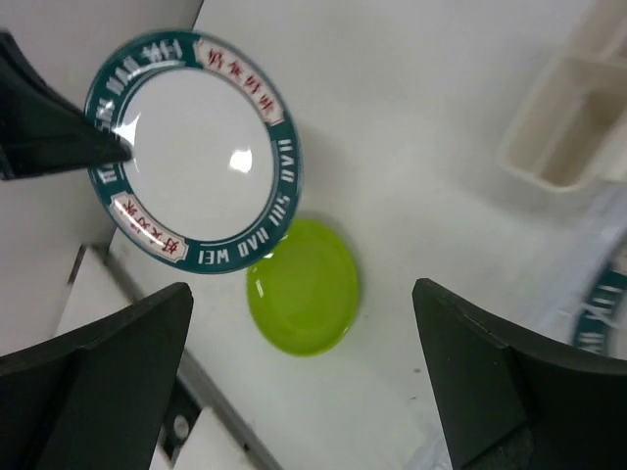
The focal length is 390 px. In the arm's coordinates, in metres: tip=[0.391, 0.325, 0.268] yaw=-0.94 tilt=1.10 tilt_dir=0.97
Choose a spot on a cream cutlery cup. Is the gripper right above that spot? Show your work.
Cream cutlery cup: pixel (563, 137)
Where the gripper would land: (458, 285)
Offset right in the image ≈ 0.091 m
Offset up in the image ≈ 0.116 m
Image right, in the arm's axes = (cos(yaw), sin(yaw)) = (cos(-0.94), sin(-0.94)) = (0.590, -0.808)
Image up, in the arm's axes = (-sin(yaw), cos(yaw)) = (0.808, 0.590)
Move = offset right × image right + offset up × image up = 0.091 × (0.590, -0.808) + 0.116 × (0.808, 0.590) = (0.147, -0.005) m
Target = tip + move = (0.391, 0.325) + (0.147, -0.005) = (0.538, 0.320) m
Distance to move = √(0.147² + (-0.005)²) = 0.147 m
Lined up (within 0.02 m)? 0.147 ≥ 0.02, so no
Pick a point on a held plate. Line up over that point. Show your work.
Held plate: pixel (191, 147)
Where the gripper would land: (458, 285)
Offset right in the image ≈ -0.155 m
Offset up in the image ≈ 0.112 m
Image right, in the arm's axes = (cos(yaw), sin(yaw)) = (cos(-0.94), sin(-0.94)) = (0.590, -0.808)
Image up, in the arm's axes = (-sin(yaw), cos(yaw)) = (0.808, 0.590)
Move = offset right × image right + offset up × image up = -0.155 × (0.590, -0.808) + 0.112 × (0.808, 0.590) = (-0.001, 0.191) m
Target = tip + move = (0.391, 0.325) + (-0.001, 0.191) = (0.390, 0.516) m
Distance to move = √((-0.001)² + 0.191²) = 0.191 m
Lined up before the move (within 0.02 m)? 0.191 ≥ 0.02, so no
